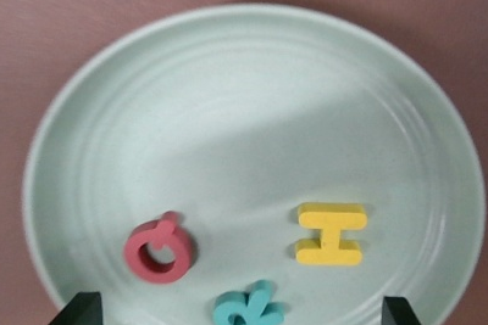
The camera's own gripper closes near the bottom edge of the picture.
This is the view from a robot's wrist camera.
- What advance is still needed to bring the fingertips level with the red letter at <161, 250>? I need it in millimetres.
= 72
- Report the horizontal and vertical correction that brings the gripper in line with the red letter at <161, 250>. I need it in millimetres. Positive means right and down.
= [-46, -1]
